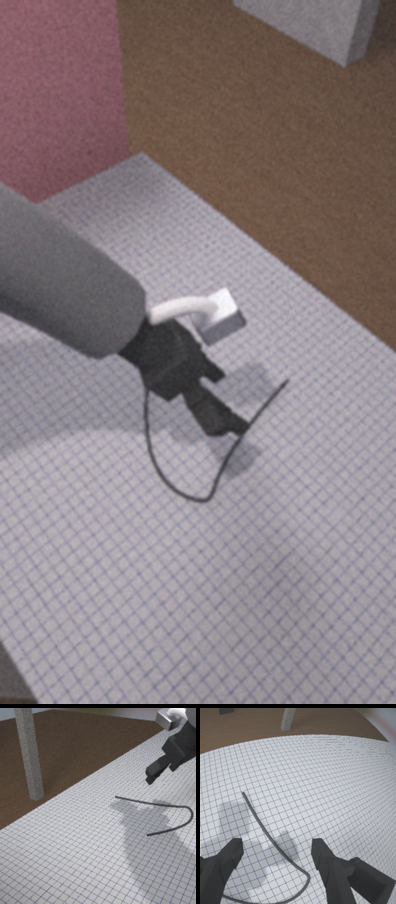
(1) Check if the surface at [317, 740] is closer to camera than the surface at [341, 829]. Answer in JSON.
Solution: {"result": false}
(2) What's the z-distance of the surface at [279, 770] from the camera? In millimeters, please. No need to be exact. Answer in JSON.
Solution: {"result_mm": 253}
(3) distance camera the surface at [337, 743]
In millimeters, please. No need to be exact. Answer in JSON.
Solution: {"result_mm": 367}
